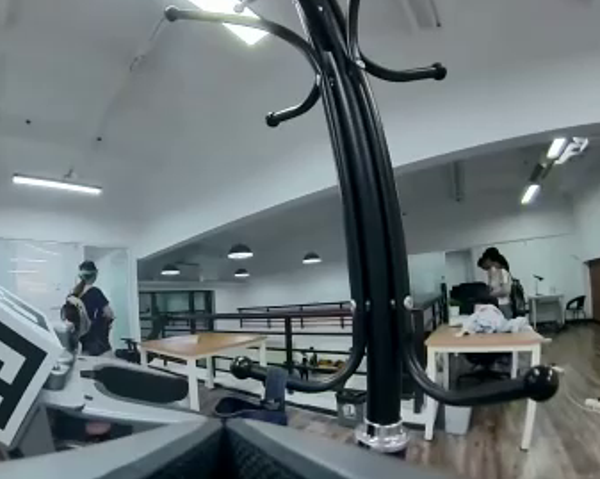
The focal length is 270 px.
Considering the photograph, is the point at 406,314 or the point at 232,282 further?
the point at 232,282

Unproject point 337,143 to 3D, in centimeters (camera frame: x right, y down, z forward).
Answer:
(3.9, -9.5, 27.4)

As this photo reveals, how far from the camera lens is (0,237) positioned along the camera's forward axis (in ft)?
8.032

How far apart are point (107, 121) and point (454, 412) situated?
476.9cm

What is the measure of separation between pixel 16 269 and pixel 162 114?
125.91 inches

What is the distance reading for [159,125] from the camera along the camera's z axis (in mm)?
3212

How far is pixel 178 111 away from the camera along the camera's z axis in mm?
3048

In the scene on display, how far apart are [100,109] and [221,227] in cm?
219.1

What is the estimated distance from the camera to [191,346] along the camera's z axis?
6.987ft

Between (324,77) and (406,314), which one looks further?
(324,77)

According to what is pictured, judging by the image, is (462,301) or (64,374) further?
(462,301)

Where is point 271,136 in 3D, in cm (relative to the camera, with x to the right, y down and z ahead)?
(-28.9, -118.9, 308.0)

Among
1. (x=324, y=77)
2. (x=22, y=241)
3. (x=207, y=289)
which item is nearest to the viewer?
(x=324, y=77)

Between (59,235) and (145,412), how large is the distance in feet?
15.746

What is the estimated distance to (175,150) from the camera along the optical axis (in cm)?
374.8

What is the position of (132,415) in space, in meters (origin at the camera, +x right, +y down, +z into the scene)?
(-0.096, 0.105, 0.116)

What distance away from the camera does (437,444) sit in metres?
1.578

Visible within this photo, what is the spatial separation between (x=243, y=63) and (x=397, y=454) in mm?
3130

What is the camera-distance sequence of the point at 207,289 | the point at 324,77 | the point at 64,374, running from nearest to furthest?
the point at 64,374
the point at 324,77
the point at 207,289

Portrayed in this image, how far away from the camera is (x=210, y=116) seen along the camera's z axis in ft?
10.608

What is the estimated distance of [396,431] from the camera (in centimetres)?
21.1

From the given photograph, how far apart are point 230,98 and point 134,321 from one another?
3.929 m

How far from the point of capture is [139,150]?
3608mm
